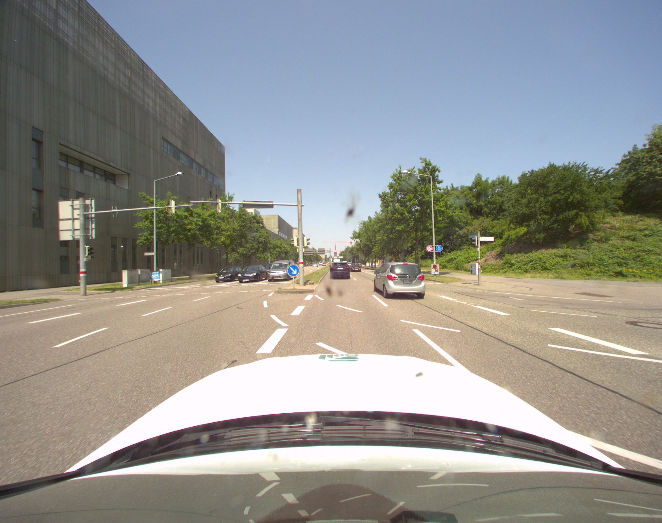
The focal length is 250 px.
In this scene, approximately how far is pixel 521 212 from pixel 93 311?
105 ft

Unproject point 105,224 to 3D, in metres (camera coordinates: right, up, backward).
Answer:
(-23.58, 3.56, -25.39)

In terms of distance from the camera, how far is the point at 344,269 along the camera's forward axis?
22.3 meters

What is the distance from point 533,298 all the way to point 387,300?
21.2 ft

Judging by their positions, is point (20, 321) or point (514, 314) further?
point (20, 321)

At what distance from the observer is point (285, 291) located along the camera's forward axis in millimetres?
12215

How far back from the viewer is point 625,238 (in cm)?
2140

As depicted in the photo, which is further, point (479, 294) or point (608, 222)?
point (608, 222)

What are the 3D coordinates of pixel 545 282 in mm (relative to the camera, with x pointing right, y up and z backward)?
(13640, -1404, -16073)

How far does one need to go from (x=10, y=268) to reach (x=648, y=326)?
1293 inches

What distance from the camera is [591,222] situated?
72.1 feet

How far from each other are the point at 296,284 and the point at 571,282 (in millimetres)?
17384

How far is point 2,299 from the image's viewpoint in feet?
47.4

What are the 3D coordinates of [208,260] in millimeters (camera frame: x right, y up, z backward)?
(-23483, -92, -45694)

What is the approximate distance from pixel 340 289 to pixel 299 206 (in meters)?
5.94

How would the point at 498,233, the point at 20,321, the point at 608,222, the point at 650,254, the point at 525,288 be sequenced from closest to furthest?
1. the point at 20,321
2. the point at 525,288
3. the point at 650,254
4. the point at 608,222
5. the point at 498,233

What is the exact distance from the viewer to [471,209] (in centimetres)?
3959

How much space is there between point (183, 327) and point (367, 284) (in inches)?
499

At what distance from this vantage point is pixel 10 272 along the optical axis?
17831mm

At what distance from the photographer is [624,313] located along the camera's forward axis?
7.19 meters

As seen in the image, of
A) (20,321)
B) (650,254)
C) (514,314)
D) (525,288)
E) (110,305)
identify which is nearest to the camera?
(514,314)

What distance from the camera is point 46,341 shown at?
17.6 ft
